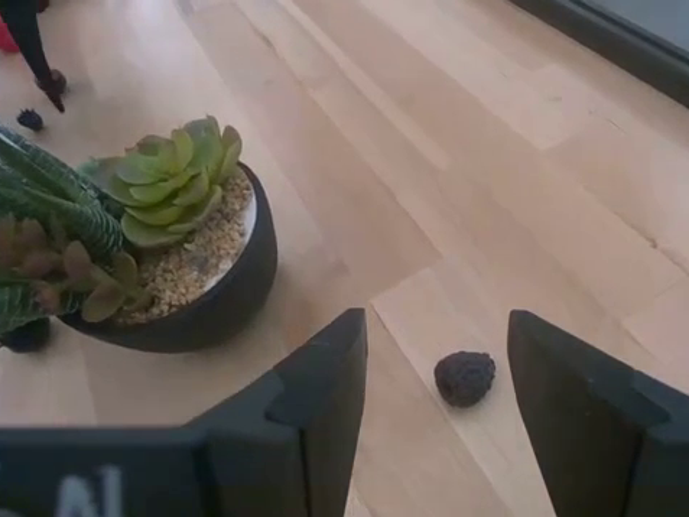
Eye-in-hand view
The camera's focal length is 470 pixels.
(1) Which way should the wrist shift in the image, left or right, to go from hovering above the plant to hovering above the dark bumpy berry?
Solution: right
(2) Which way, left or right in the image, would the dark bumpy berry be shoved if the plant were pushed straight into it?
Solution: right
